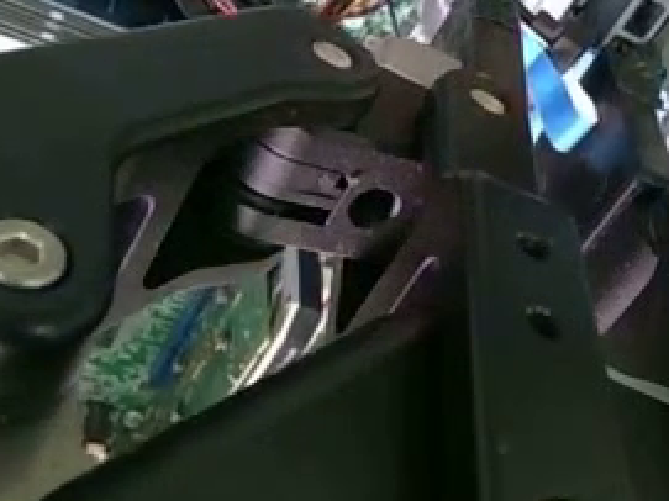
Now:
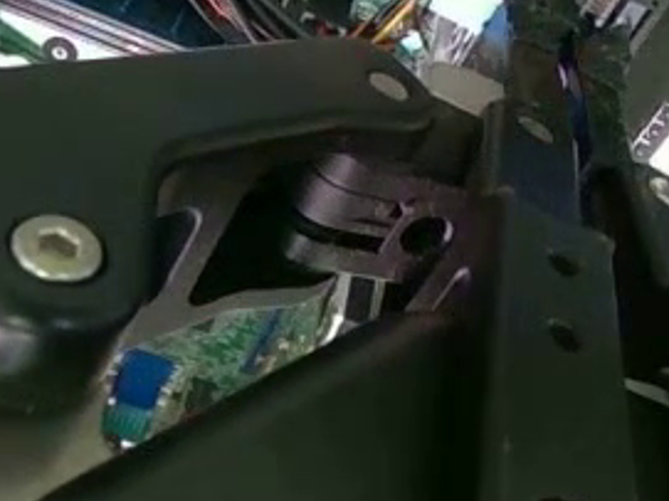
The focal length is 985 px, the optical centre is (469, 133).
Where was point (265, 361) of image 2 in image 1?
[187, 370]
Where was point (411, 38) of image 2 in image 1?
[377, 12]
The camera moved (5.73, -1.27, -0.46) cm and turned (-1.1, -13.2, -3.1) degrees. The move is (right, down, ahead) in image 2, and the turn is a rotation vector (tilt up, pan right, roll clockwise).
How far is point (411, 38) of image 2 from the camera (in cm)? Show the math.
In image 1: (377, 12)
Lens distortion: small
Without the rotation = (377, 12) rotated by (1.1, 13.2, 3.1) degrees = (612, -7)
Disparity in x = 612 - 411 = 201 px
Pixels from centre = 612 - 469 = 143 px
Depth = (focal length * move right - pixels from centre * move ahead) / disparity = (985 * 5.73 - 143 * (-0.46)) / 201 = (5644.05 - (-65.78)) / 201 = 5709.83 / 201 = 28.4 cm
